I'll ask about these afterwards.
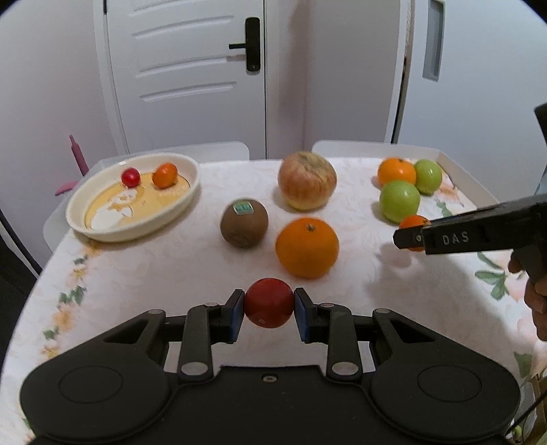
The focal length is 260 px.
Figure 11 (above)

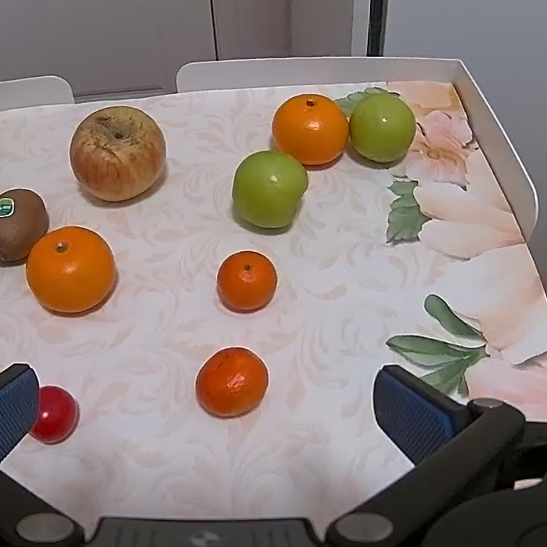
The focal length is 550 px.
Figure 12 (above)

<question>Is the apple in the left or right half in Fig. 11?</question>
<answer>right</answer>
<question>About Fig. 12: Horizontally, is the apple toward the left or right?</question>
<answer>left</answer>
